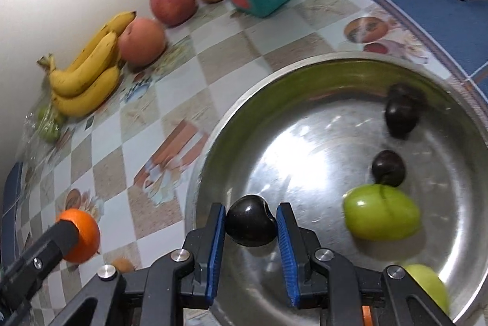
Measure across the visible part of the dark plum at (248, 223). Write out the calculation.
True size ≈ 2.7 cm
Opposite edges: (237, 200), (260, 246)
Apparent size = √((260 - 237)² + (246 - 200)²) = 51 px
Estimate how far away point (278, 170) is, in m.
0.192
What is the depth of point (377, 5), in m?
0.215
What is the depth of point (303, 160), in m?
0.188
